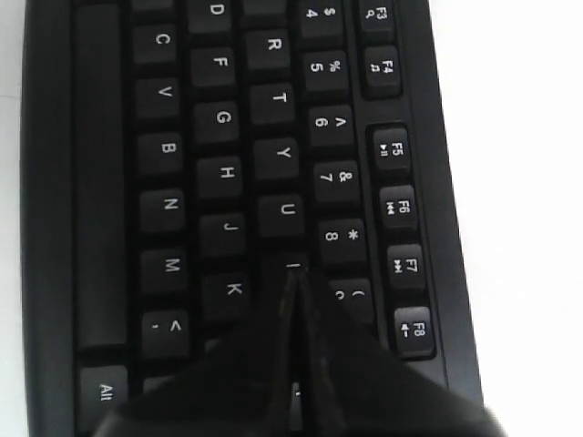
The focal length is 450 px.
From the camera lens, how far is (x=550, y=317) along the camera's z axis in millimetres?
157

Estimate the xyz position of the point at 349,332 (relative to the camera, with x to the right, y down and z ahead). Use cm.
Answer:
(1.1, 2.4, 8.2)

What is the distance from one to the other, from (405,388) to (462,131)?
12.4 centimetres

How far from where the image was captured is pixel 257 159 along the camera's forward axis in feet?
0.470

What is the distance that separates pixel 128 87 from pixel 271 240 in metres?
0.069

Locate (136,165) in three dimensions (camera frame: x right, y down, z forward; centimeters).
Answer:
(-4.9, -1.1, 14.4)

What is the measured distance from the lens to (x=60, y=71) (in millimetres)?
152

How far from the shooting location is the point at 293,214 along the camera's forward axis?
0.141 meters

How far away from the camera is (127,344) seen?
13.5 cm

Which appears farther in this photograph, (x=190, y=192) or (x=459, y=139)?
(x=459, y=139)

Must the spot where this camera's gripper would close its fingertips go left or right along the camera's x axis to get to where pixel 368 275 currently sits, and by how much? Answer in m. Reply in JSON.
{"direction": "right", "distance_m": 0.023}

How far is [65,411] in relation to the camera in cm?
13.3

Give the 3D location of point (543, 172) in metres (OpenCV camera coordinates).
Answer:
(0.091, -0.010, 0.162)

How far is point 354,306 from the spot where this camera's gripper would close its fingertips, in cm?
2.4

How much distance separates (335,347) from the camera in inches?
3.02

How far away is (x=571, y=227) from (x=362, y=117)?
3.34 inches

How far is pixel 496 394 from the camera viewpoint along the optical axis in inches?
6.08

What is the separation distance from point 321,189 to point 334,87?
0.112 feet

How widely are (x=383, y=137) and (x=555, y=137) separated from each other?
69 millimetres

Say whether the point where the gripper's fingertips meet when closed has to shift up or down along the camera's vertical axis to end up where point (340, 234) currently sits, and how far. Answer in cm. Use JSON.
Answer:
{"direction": "up", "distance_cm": 2.3}

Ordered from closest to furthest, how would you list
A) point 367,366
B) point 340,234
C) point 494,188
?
1. point 367,366
2. point 340,234
3. point 494,188

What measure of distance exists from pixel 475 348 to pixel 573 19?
128 millimetres

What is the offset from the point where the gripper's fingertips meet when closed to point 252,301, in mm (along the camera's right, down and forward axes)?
(-13, -3, 17)

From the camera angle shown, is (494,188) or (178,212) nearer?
(178,212)

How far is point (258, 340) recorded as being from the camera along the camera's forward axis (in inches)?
3.17

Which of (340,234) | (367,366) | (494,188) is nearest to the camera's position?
(367,366)
